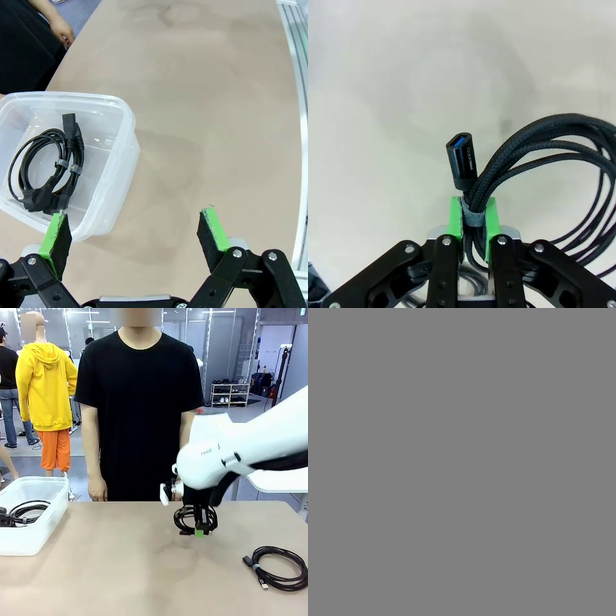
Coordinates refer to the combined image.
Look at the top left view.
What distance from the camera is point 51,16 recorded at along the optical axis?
2.392ft

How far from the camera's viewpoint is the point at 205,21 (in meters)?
0.524

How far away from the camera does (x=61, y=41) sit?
773mm

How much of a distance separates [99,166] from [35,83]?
0.482 metres

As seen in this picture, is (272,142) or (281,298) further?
(272,142)

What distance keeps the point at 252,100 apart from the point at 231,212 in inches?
8.25

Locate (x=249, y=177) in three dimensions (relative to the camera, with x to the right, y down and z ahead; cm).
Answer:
(15.1, 3.6, 34.8)

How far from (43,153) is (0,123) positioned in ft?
0.391

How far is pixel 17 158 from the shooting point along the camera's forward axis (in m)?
0.465

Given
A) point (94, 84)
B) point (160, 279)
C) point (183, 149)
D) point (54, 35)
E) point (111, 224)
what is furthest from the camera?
point (54, 35)

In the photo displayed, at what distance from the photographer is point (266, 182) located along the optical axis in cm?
33.7

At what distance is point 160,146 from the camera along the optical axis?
16.02 inches

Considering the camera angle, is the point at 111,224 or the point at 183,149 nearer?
the point at 111,224

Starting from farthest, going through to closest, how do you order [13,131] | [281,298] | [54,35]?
[54,35], [13,131], [281,298]

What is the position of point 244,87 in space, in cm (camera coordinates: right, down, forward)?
(17.6, -12.8, 41.7)

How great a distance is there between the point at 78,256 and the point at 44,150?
9.31 inches

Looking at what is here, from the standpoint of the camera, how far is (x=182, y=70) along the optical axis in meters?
0.469

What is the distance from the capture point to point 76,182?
0.391 m

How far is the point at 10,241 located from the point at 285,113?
1.969ft

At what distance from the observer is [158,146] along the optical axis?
1.341 ft

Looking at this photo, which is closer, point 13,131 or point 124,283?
point 124,283

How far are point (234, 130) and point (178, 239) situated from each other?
8.03 inches

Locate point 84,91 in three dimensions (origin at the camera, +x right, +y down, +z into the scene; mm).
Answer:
(-160, -148, 516)
